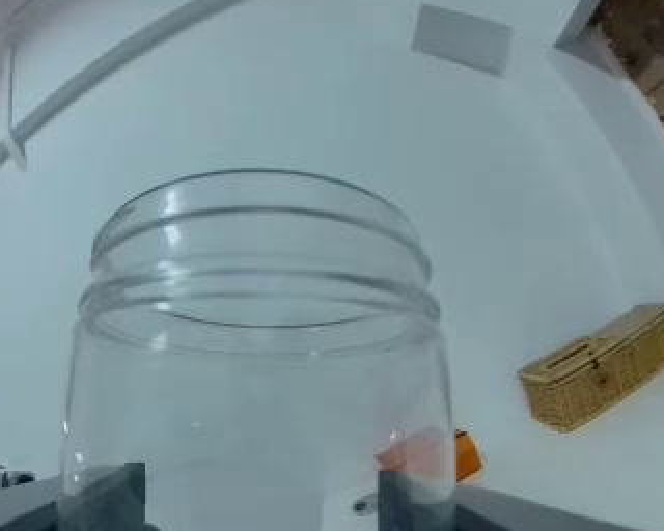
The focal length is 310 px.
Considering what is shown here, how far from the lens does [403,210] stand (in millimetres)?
674

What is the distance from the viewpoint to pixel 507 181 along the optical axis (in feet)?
2.240

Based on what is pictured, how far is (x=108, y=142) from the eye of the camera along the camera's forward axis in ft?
2.459

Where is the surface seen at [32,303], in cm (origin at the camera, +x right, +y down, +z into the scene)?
(-86.7, 8.7, 65.2)

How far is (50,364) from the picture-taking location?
0.613 m

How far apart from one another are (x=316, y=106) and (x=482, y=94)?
405 mm

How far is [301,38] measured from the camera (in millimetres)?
791

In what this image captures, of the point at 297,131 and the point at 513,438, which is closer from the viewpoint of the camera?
the point at 513,438

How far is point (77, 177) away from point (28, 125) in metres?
0.408

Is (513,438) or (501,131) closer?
(513,438)

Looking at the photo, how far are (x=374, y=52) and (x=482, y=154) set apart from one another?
374 mm

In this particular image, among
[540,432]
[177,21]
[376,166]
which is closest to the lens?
[540,432]

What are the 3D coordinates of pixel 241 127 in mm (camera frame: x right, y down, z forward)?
(-210, -347, 732)

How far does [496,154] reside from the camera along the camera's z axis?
2.288ft

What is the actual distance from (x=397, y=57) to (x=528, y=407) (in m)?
0.856

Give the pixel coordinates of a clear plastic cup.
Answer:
[254, 459]

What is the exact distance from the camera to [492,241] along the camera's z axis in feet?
2.150

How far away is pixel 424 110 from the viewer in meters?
0.726
